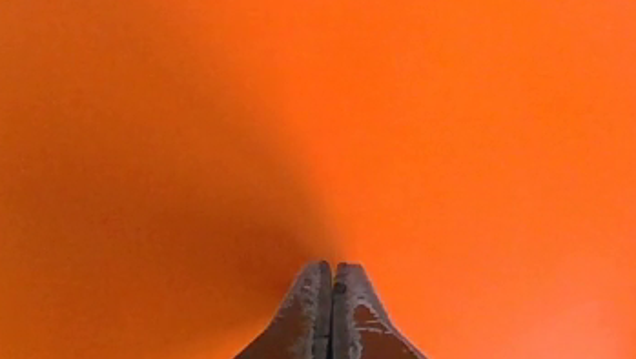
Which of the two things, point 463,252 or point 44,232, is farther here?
point 463,252

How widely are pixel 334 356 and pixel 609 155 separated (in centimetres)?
10.5

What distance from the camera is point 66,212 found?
15.1 cm

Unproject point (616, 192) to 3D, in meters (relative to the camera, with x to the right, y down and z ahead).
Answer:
(0.070, 0.003, 0.181)

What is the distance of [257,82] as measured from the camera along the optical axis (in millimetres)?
156

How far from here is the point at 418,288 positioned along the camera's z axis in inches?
6.64

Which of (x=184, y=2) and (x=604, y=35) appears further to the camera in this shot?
(x=604, y=35)

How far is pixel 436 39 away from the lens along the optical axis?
165mm

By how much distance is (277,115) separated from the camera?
0.158 meters

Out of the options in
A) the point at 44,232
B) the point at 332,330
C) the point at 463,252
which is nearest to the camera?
the point at 332,330

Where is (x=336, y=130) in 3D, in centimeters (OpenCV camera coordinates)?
(0.4, -1.0, 16.1)

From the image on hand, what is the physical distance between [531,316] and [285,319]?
0.084 meters

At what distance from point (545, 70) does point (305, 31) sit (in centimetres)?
5.5

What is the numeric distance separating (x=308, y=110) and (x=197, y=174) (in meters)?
0.026

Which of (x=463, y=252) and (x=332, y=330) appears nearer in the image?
(x=332, y=330)

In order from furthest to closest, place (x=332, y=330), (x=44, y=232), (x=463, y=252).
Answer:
(x=463, y=252) → (x=44, y=232) → (x=332, y=330)

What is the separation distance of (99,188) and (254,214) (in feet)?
0.100

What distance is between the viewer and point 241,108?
156 millimetres

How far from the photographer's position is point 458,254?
0.561 ft

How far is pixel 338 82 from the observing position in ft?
0.525

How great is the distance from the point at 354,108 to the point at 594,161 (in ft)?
0.197

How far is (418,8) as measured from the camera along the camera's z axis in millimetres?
163

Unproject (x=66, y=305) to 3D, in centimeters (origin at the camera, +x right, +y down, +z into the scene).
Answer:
(-4.8, 2.4, 15.2)
